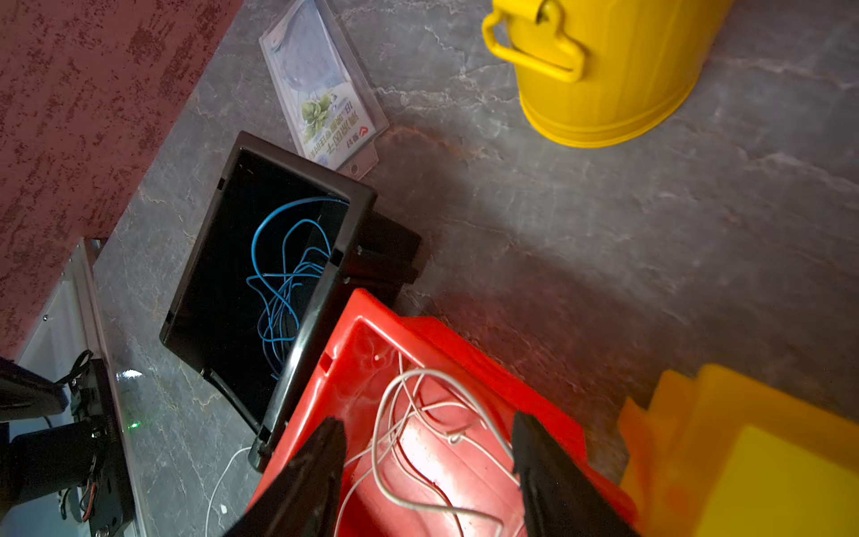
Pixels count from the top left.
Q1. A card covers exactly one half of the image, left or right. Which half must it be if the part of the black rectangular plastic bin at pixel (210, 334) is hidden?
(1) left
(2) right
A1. (1) left

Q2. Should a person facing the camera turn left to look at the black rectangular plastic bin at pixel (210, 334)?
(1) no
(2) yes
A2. (1) no

